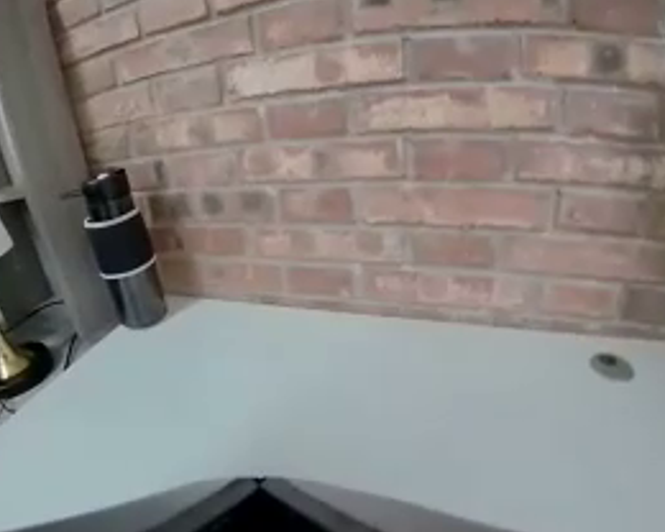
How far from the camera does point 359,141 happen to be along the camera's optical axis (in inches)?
18.67

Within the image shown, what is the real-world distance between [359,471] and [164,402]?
0.791ft

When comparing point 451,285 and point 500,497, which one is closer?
point 500,497

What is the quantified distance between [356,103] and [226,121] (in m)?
0.18

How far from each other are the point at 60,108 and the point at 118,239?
25.8 centimetres

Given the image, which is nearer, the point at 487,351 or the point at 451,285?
the point at 487,351

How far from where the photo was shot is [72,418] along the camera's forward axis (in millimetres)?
380

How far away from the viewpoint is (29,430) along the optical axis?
352mm

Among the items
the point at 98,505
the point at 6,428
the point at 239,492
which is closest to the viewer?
the point at 239,492

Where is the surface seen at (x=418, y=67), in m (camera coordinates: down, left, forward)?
(-0.225, -0.102, 0.422)

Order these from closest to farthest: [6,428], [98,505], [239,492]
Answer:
[239,492]
[98,505]
[6,428]

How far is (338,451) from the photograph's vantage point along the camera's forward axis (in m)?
0.35

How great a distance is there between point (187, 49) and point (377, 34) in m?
0.25

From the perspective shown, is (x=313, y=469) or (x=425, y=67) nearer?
(x=313, y=469)

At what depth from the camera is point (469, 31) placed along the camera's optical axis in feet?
1.29

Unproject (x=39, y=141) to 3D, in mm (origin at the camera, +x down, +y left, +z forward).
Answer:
(-201, 440, 474)

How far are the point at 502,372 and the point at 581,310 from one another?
151 mm

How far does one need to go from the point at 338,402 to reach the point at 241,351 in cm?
16.3

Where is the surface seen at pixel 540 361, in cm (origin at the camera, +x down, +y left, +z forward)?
(11.4, -26.1, 45.6)

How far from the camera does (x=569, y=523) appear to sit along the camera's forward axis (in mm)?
267

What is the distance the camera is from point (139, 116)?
52.7 centimetres

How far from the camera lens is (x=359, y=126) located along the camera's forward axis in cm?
46.6

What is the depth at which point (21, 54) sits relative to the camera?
0.42 meters
